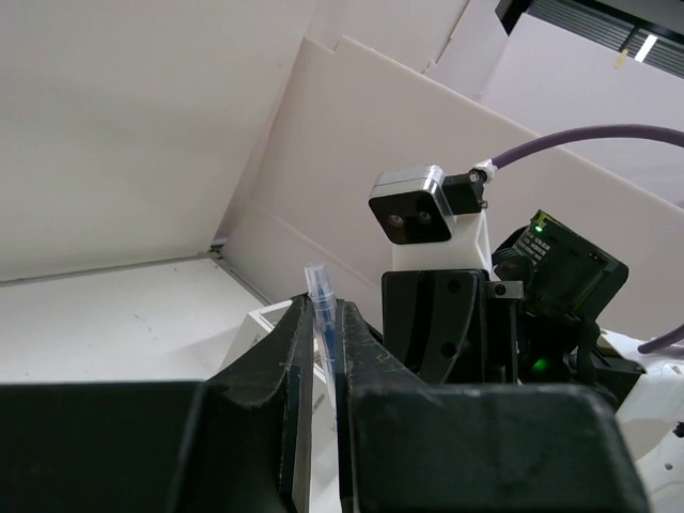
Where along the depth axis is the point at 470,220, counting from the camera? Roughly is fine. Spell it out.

Two hundred thirty-six millimetres

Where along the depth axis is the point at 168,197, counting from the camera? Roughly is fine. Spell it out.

Seven hundred sixty millimetres

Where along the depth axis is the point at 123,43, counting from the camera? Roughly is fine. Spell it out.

Five hundred thirty-six millimetres

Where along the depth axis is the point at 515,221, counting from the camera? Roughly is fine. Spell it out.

Seven hundred sixteen millimetres

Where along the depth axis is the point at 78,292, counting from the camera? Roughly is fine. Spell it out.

Six hundred forty-four millimetres

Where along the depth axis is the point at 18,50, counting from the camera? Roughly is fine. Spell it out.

Four hundred fifty-seven millimetres

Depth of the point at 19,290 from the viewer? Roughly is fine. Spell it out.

Five hundred ninety-two millimetres

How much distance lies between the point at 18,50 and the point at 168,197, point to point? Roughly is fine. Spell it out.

Three hundred twenty-five millimetres

